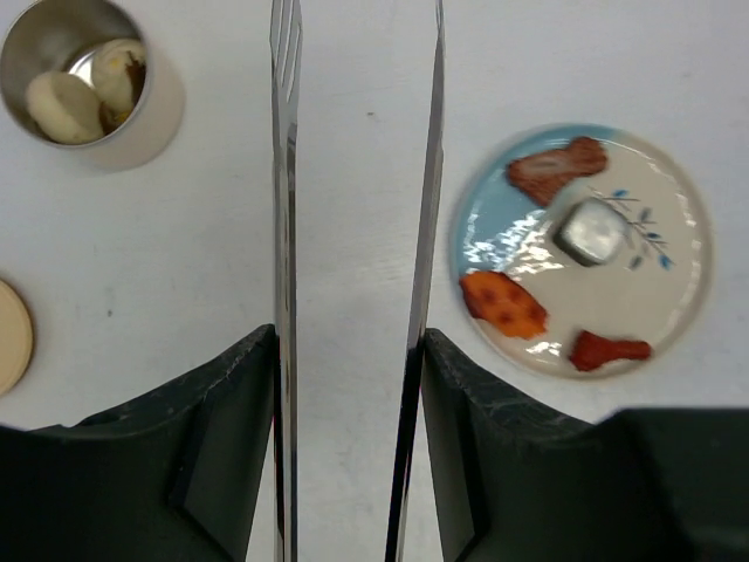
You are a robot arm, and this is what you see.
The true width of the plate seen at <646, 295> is 20.9 cm.
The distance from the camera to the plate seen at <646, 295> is 36.9 cm.
